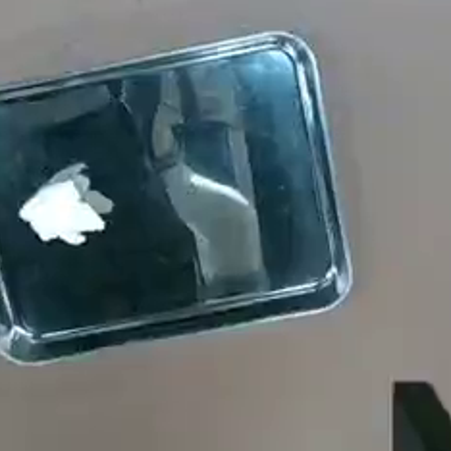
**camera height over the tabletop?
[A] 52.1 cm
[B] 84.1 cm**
[A]

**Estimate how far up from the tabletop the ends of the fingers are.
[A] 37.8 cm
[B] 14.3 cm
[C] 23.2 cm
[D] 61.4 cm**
[A]

